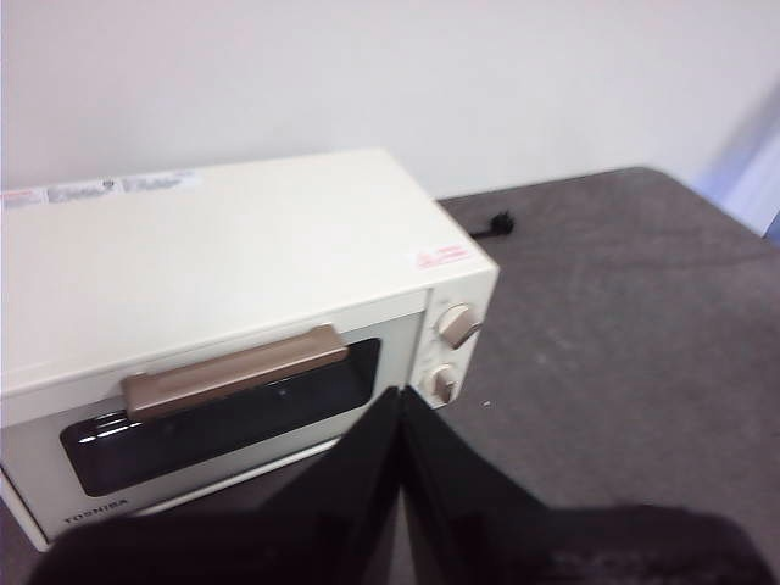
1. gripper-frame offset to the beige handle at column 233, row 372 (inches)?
left by 4.0 in, down by 3.7 in and forward by 7.7 in
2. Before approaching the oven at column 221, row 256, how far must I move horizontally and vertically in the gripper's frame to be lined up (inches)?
left by 5.1 in and down by 1.7 in
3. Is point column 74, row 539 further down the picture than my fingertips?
yes
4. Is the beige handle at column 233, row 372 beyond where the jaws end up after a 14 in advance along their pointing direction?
no
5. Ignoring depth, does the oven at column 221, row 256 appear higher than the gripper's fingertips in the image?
yes
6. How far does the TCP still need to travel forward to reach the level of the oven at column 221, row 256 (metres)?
0.278 m
